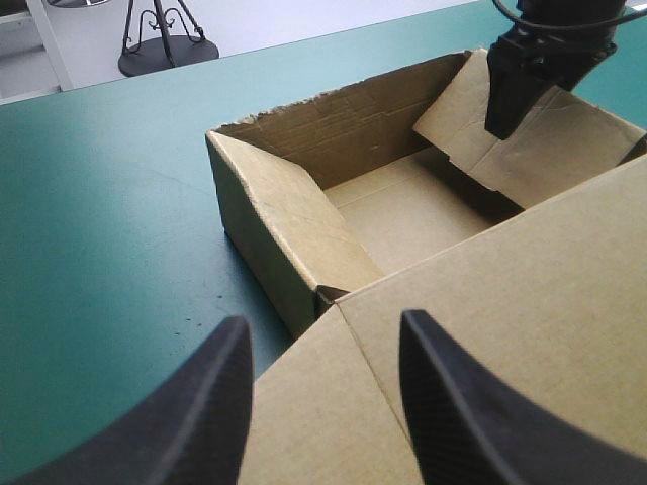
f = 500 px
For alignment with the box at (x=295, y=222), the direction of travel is left.
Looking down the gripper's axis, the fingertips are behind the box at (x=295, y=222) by 21 centimetres.
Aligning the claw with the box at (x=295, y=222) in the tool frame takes 2 centimetres to the left and 5 centimetres down.
